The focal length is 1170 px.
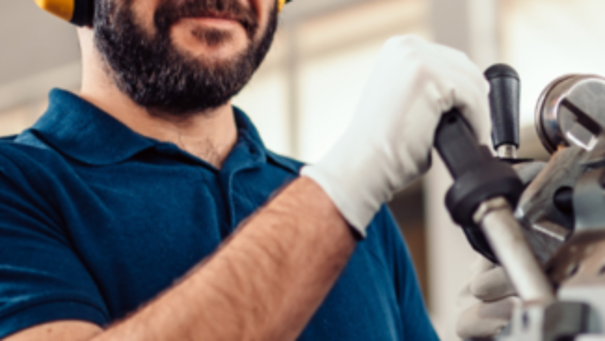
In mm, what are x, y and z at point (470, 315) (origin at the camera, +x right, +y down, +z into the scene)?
(160, 138, 1106)

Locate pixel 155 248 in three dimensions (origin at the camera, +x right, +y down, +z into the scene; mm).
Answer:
(-141, 75, 1140)

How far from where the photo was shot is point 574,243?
0.79 metres

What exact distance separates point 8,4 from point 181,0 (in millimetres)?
5544

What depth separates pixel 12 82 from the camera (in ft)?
21.3

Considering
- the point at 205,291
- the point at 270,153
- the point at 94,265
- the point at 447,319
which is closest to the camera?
the point at 205,291

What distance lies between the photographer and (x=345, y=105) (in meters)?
5.31

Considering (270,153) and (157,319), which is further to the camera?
(270,153)

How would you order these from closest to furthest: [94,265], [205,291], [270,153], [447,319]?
[205,291]
[94,265]
[270,153]
[447,319]

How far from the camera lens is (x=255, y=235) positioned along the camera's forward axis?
0.92m

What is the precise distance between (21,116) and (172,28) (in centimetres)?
544

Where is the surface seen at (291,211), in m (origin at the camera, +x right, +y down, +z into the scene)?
(-0.01, 0.03, 0.94)

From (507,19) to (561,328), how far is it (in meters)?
4.33

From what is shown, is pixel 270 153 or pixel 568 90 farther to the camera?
pixel 270 153

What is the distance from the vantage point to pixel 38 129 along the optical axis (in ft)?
4.19

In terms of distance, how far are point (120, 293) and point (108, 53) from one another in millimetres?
336

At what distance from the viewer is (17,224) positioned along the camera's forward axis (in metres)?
1.06

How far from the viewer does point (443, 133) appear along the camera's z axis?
916mm

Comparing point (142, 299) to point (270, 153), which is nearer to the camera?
point (142, 299)

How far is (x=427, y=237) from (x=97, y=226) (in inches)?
148

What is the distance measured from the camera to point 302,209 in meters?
0.93

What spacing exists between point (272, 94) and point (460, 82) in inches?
183

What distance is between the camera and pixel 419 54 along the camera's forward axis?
976mm
